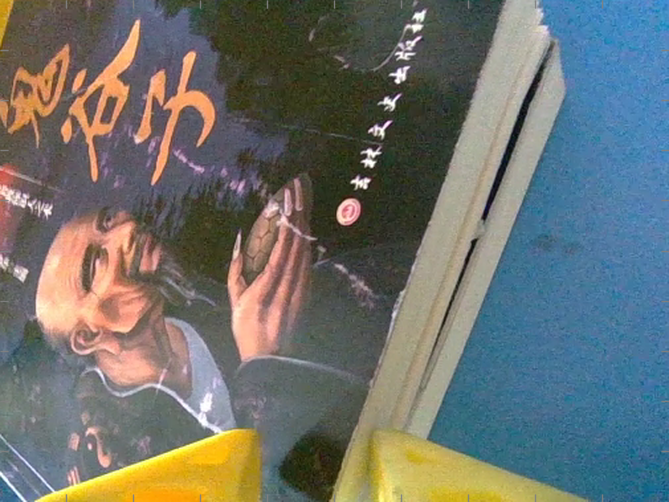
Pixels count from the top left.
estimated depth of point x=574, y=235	113 mm
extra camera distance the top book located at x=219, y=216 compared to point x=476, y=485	46 mm
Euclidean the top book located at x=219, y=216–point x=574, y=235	77 mm
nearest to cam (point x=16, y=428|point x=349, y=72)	point x=349, y=72
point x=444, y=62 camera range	92 mm
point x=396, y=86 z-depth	96 mm
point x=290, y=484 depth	91 mm
